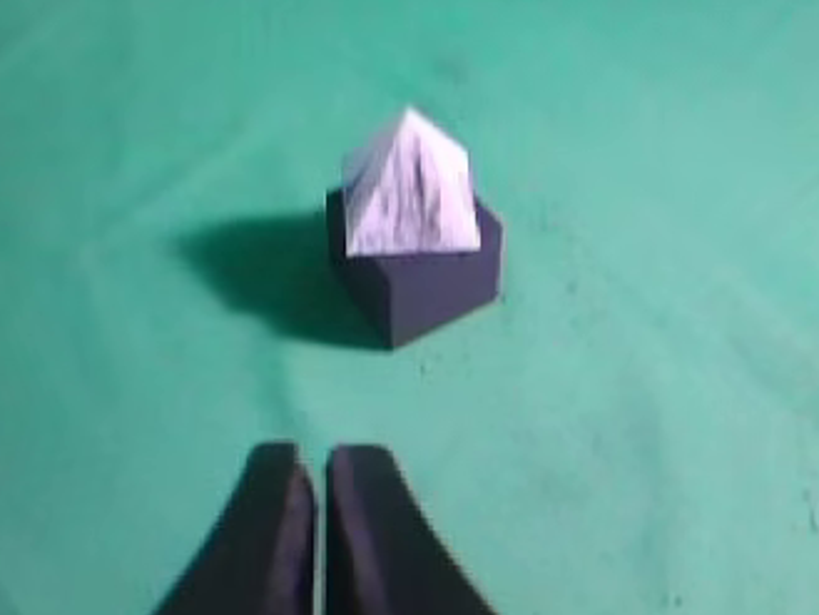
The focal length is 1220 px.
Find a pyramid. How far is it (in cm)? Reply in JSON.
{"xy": [404, 185], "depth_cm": 53.7}
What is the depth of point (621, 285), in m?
0.60
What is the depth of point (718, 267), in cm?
60.0
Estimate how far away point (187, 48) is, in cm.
73.1
